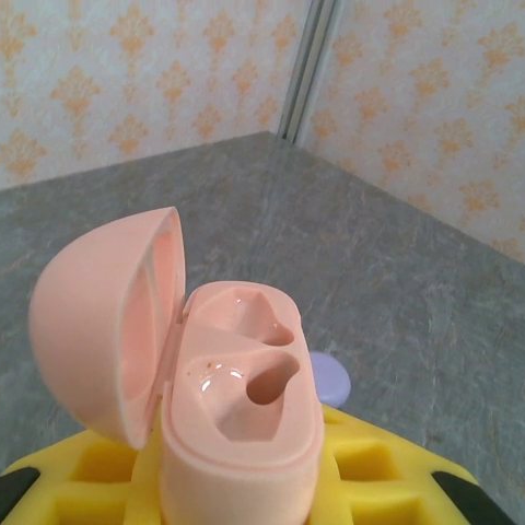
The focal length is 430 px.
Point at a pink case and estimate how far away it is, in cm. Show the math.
Position in the image: (95, 327)
Edges: (75, 239), (311, 501)
Apparent span = sqrt((311 - 75)^2 + (501 - 239)^2) = 353 px
Real span: about 4.8 cm
Depth = focal length * real span / apparent span = 430 * 4.8 / 353 = 5.8 cm
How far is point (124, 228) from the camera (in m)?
0.068
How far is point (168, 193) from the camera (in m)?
0.536
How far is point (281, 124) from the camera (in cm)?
78.8
